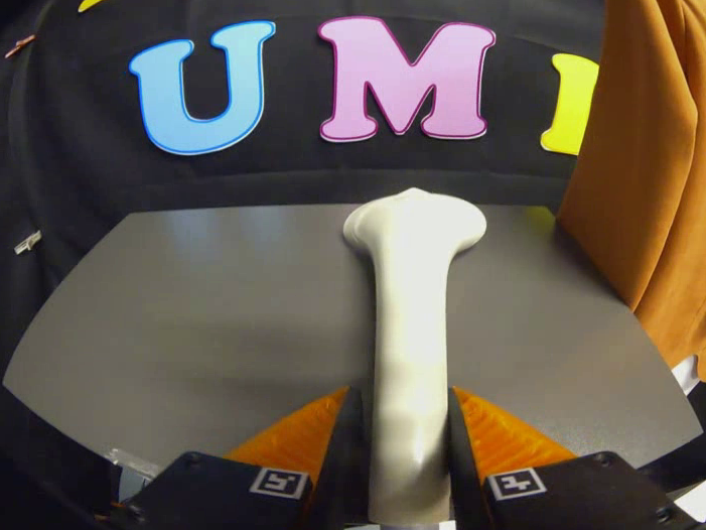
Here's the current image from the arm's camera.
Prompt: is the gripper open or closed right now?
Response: it's closed around the white object.

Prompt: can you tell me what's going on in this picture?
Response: a gripper with orange fingers is holding a long white object with a wide head over a grey surface, with orange-brown fabric on the right and colorful cutout letters on a black cloth behind.

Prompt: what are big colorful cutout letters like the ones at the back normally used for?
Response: they're normally used for spelling out words on a display or decoration.

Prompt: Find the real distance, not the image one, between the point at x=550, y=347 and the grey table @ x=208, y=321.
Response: 244 mm

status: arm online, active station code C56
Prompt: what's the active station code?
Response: C56

